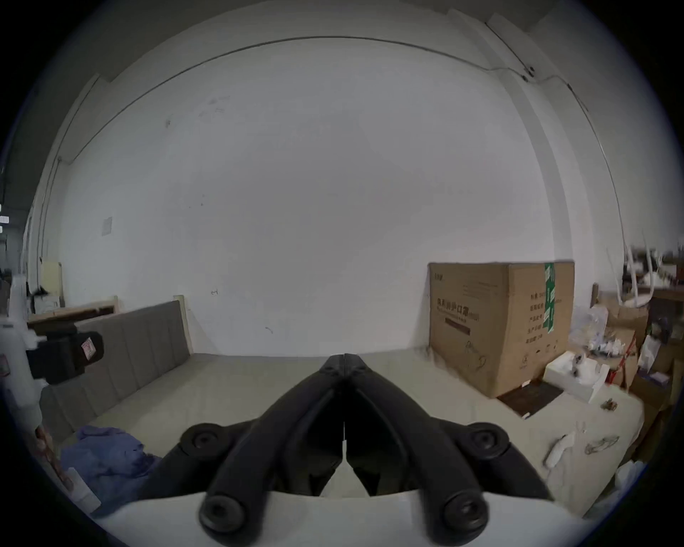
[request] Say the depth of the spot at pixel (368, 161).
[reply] approximately 1.057 metres
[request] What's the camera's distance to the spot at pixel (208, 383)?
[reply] approximately 0.715 metres
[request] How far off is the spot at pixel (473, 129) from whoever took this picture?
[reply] approximately 1.055 metres
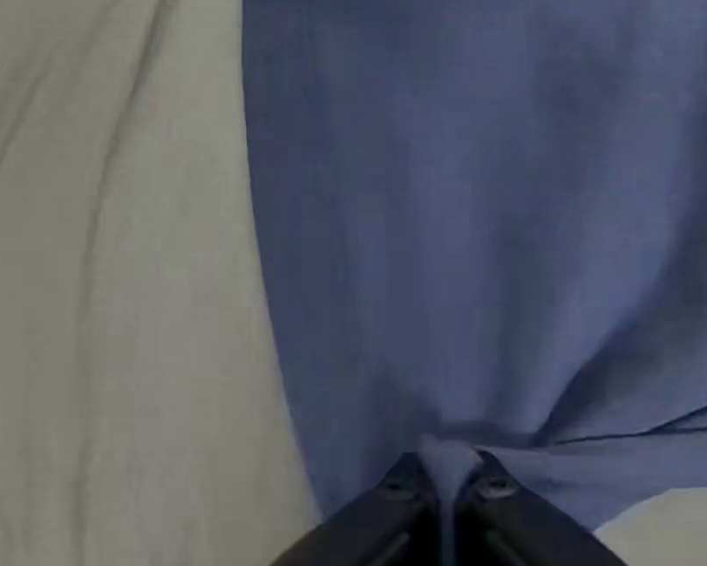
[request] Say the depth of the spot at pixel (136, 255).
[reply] approximately 0.121 metres
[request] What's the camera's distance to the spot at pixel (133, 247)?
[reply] approximately 0.121 metres
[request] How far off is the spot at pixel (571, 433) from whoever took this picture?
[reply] approximately 0.127 metres
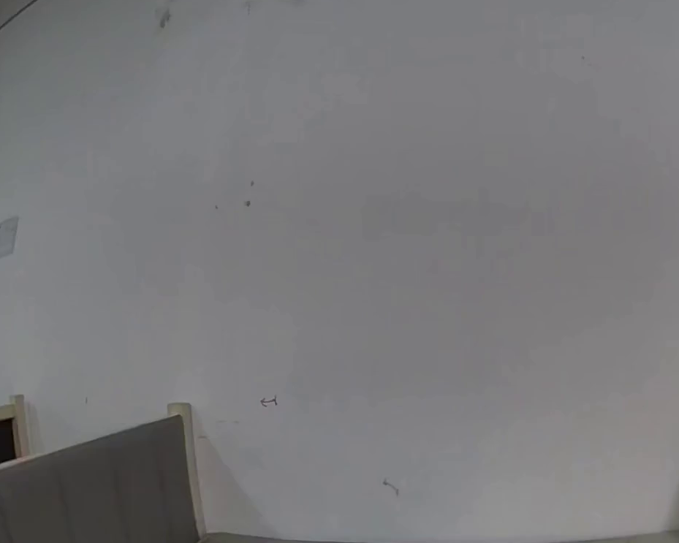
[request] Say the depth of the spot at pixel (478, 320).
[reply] approximately 1.000 metres
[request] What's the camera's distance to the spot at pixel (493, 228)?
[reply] approximately 1.031 metres
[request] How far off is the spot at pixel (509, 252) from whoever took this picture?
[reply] approximately 1.010 metres
